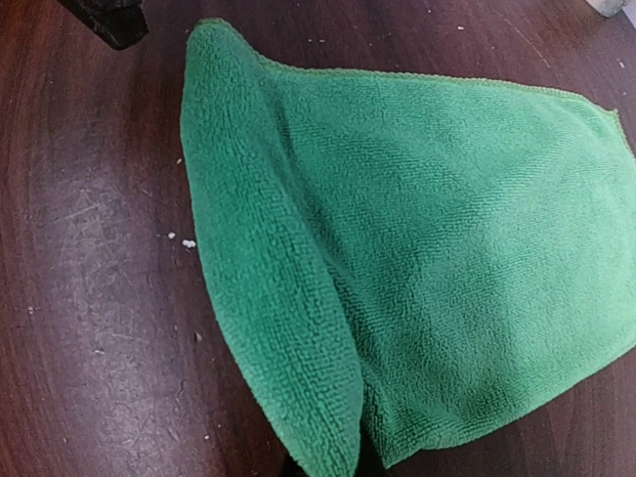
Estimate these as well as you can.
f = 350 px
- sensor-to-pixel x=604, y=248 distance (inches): 5.3
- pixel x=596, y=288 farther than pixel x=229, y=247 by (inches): 2.1
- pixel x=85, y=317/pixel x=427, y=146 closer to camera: pixel x=85, y=317
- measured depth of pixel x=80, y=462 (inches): 3.5
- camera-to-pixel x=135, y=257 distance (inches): 4.4
